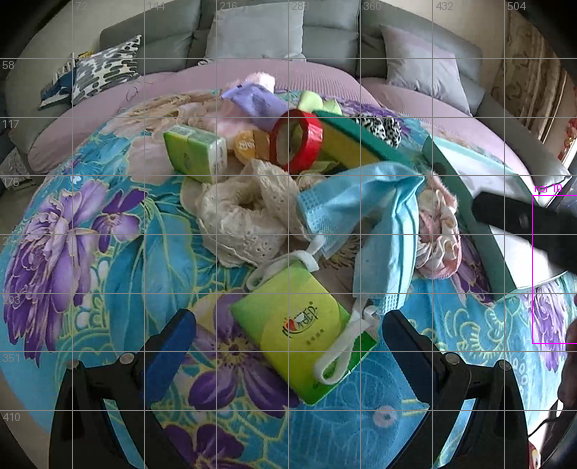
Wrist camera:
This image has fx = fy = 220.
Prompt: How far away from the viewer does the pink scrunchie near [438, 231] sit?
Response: The pink scrunchie near [438, 231] sits about 14.6 cm away.

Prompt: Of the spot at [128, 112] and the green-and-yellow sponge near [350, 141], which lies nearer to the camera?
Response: The green-and-yellow sponge near [350, 141] is the nearer one.

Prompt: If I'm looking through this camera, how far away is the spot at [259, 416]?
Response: About 9.1 cm from the camera.

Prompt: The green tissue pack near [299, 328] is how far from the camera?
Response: Approximately 10.0 cm.

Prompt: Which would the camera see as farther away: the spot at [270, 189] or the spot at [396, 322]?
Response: Farther: the spot at [270, 189]

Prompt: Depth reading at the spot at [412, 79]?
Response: About 54.5 cm from the camera.

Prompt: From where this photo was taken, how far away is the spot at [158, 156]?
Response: Maybe 20.3 cm.

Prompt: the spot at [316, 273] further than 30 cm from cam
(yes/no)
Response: no

